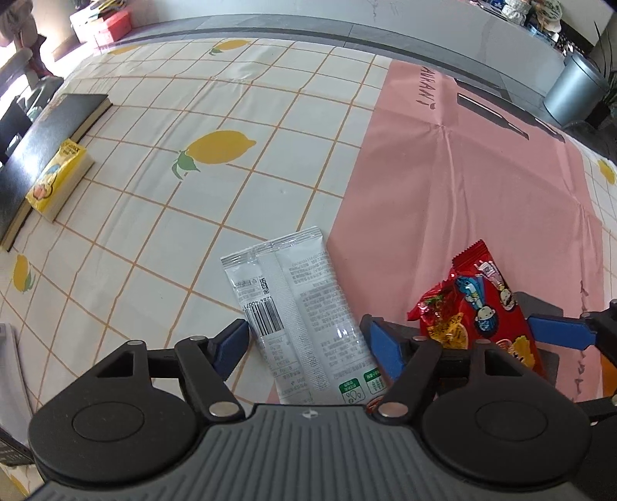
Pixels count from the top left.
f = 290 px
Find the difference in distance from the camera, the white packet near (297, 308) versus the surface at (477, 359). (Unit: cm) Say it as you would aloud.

Eight centimetres

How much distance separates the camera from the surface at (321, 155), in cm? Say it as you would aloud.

Twenty centimetres

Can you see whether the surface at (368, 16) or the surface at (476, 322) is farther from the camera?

The surface at (368, 16)

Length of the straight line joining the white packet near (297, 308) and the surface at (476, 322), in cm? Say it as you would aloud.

Ten centimetres

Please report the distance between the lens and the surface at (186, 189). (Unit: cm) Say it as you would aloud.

Nineteen centimetres

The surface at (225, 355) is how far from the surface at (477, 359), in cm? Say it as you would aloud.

Ten centimetres

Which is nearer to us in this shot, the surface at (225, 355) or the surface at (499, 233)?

The surface at (225, 355)

